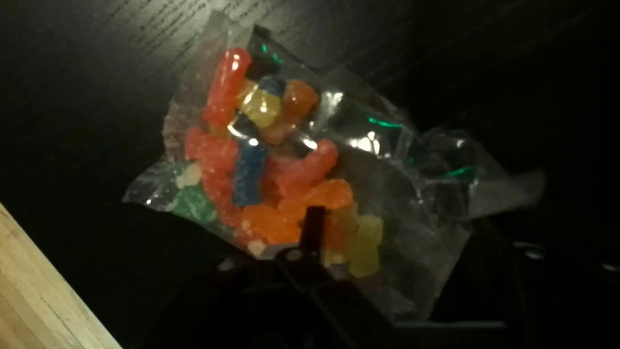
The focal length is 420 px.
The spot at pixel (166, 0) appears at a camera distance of 17.8 centimetres.
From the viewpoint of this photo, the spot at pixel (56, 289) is 122.1 centimetres away.
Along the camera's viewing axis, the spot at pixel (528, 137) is 15.7 centimetres out.
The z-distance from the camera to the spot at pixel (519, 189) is 16.1 centimetres.
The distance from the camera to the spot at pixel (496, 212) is 16.4 centimetres.
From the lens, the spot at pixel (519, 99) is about 15.5 centimetres away.
